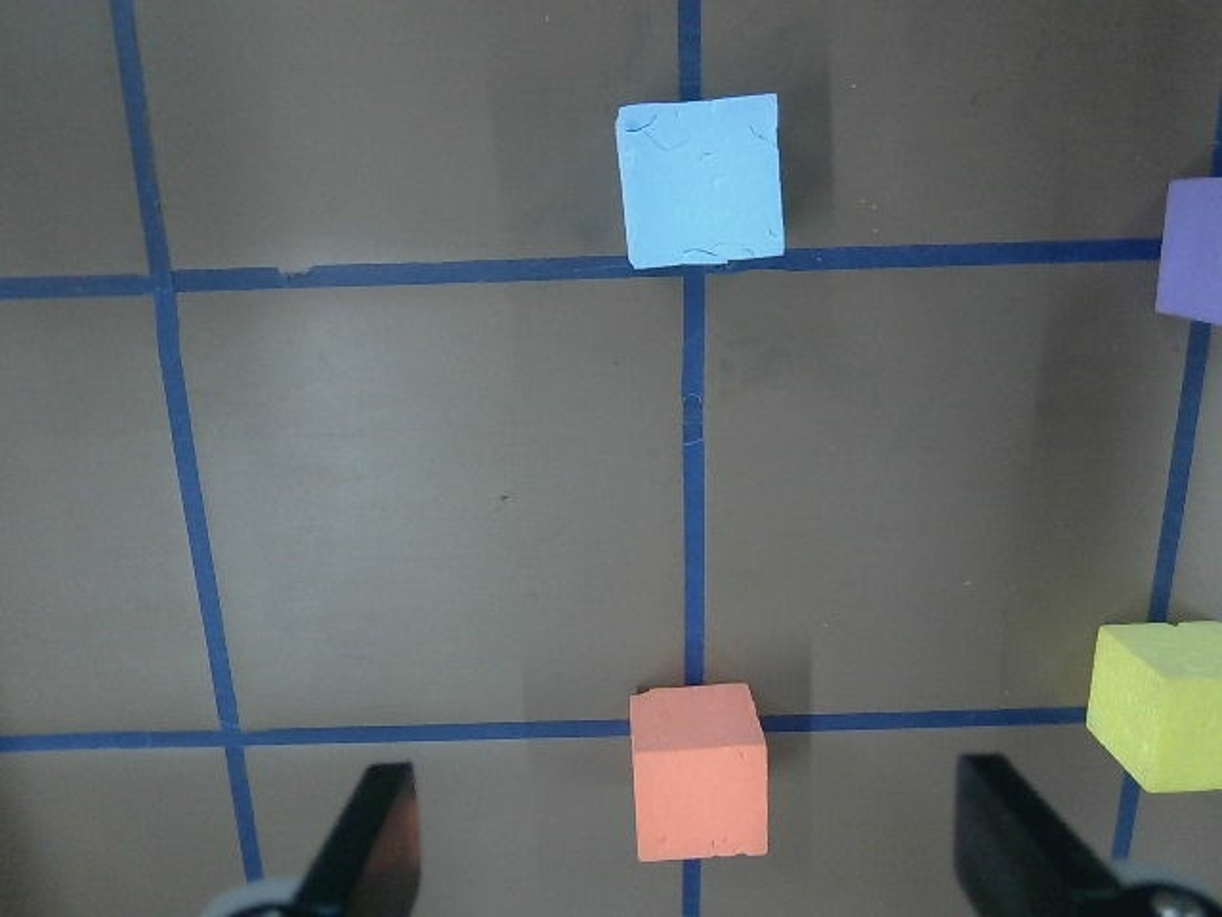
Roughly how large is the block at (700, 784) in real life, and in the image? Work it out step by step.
Real size: about 8.0 cm
Opposite edges: (695, 686), (705, 857)
Size in the image = sqrt((705 - 695)^2 + (857 - 686)^2) = 171 px
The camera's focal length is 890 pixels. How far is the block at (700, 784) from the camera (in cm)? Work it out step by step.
Distance from the camera = focal length * real size / size in the image = 890 * 8.0 / 171 = 41.6 cm
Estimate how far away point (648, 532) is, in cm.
43.9
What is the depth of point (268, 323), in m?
0.412
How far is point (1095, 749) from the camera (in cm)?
47.1
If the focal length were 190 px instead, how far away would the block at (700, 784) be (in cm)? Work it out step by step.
Distance from the camera = focal length * real size / size in the image = 190 * 8.0 / 171 = 8.9 cm
